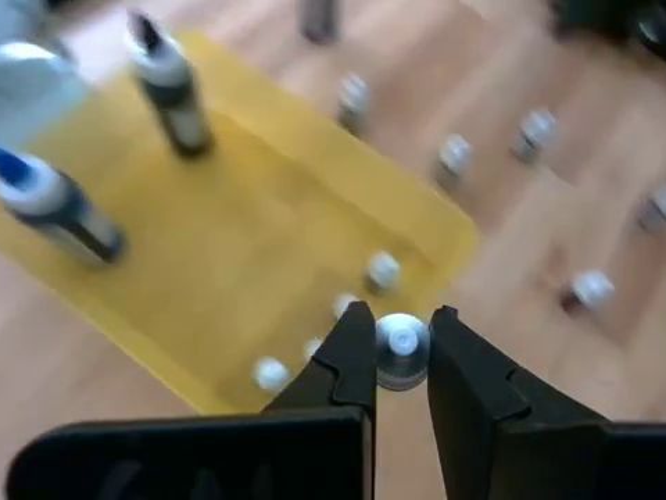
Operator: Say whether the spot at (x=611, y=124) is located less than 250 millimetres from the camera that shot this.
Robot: No
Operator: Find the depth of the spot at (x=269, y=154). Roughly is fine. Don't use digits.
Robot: Three hundred sixty-nine millimetres
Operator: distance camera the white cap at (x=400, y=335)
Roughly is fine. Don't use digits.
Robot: Ninety-three millimetres
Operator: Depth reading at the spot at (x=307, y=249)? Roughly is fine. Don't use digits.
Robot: Three hundred forty-two millimetres
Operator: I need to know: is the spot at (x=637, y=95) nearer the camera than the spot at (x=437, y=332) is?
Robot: No
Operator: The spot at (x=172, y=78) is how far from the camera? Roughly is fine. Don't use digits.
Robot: Two hundred eighty-nine millimetres
